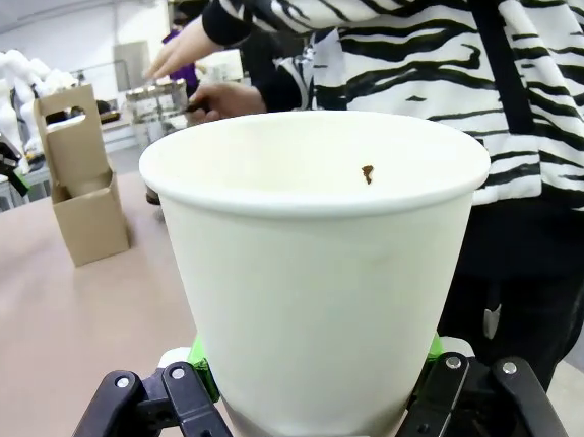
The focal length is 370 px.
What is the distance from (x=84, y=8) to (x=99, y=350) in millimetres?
6407

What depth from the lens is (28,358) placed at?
0.27 m

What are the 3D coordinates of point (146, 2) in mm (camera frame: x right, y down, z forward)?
(-2429, -3604, 5088)

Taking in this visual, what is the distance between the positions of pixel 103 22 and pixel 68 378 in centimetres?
635.8

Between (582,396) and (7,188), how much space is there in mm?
2833

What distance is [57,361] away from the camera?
0.27 metres

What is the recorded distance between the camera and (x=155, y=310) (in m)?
0.34

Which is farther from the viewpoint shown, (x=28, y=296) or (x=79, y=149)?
(x=79, y=149)

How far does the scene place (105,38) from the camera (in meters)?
4.96

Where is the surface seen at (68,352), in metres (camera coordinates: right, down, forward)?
(-0.207, 0.125, 0.283)

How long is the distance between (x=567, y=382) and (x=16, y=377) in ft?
5.05

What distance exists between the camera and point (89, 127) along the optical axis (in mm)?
455

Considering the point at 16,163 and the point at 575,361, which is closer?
the point at 16,163

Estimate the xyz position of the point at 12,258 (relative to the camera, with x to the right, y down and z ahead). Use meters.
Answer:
(-0.447, 0.064, 0.469)

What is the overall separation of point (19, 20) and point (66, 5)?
0.82 meters

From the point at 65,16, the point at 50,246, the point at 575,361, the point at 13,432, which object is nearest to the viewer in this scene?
the point at 13,432

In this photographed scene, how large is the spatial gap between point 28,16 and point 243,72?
3.67 m

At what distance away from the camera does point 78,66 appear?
4900 mm

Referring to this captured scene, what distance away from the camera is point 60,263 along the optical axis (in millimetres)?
444

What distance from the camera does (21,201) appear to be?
1.72 m

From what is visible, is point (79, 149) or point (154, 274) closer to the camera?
point (154, 274)

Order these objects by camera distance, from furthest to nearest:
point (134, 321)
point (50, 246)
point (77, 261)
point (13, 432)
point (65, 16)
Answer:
point (65, 16) > point (50, 246) > point (77, 261) > point (134, 321) > point (13, 432)

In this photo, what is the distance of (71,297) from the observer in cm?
36.5
